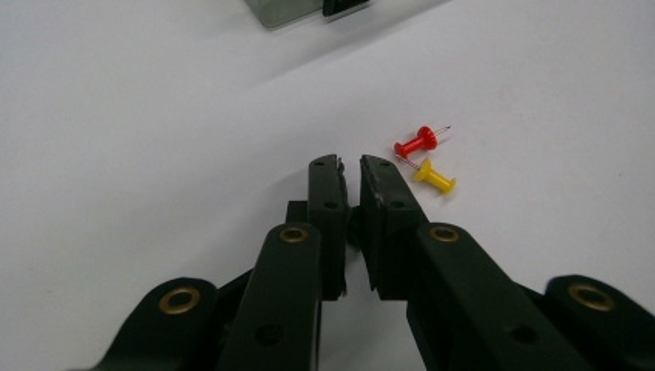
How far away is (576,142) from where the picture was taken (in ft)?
0.431

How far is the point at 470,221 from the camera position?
114 mm

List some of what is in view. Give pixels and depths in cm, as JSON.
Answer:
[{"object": "red push pin", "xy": [416, 142], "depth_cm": 11.7}, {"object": "yellow push pin", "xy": [433, 176], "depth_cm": 11.4}]

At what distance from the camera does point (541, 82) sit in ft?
0.463

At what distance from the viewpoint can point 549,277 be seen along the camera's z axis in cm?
11.0

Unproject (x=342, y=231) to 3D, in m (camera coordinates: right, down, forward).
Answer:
(0.003, 0.010, 0.073)

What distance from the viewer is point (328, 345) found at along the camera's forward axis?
0.096m

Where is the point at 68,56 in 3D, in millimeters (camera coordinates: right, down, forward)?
(-95, -47, 122)

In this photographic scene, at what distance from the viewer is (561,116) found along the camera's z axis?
0.136 meters

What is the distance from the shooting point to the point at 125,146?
111 mm

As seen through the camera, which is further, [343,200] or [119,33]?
[119,33]

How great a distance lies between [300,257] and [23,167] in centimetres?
10.3

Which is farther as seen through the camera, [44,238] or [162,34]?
[162,34]

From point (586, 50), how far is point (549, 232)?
9.5 cm

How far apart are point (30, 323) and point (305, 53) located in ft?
0.403

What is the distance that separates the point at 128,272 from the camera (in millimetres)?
97

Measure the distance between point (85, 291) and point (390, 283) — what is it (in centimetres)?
8.5

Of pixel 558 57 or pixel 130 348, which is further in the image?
pixel 558 57
